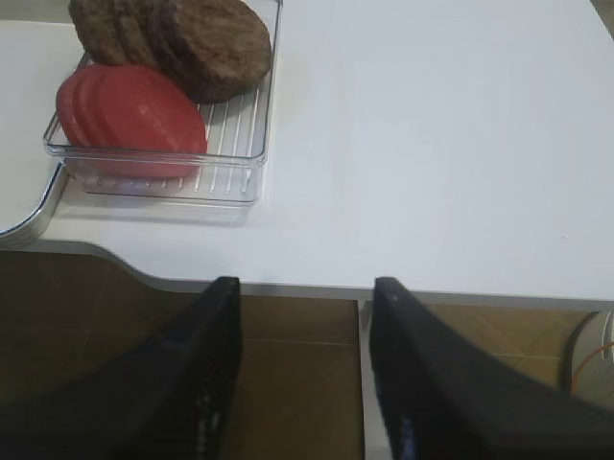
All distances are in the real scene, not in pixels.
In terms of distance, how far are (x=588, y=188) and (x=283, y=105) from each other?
247 mm

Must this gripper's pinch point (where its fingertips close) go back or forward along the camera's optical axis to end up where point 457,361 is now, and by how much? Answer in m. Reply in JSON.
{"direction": "back", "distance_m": 0.045}

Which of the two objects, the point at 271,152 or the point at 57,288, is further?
the point at 57,288

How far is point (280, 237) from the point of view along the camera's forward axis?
1.036 ft

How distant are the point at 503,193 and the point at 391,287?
27.4 centimetres

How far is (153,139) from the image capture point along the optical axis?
0.973 ft

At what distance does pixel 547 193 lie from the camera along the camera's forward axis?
1.163 ft

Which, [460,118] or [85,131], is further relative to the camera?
[460,118]

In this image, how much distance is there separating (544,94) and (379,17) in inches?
6.93

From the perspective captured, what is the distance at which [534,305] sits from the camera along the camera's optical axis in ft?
1.001

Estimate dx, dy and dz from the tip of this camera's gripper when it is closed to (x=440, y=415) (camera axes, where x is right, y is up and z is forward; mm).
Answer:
(19, -4, -55)

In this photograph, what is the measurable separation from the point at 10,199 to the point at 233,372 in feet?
0.910

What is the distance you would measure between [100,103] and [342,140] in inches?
6.90

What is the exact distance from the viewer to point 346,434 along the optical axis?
3.169 feet

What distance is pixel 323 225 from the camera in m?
0.323

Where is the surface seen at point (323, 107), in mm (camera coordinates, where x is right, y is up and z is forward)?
(12, 91, 393)

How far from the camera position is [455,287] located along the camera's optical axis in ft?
0.990

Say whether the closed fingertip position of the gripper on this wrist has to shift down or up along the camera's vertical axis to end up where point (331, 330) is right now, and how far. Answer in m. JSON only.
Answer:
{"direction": "down", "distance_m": 0.242}

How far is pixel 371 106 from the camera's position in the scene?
15.68 inches

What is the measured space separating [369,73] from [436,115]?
0.241ft

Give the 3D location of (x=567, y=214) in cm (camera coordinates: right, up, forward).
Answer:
(18.8, 0.1, 34.4)

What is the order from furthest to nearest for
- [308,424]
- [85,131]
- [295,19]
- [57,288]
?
[57,288] > [308,424] > [295,19] > [85,131]

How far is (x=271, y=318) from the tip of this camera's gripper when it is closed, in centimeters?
100.1

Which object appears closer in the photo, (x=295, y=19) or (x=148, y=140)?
(x=148, y=140)

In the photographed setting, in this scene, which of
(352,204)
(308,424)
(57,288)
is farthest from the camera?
(57,288)

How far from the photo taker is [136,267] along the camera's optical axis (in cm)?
29.5

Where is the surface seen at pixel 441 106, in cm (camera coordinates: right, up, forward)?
(11.4, 9.4, 40.5)
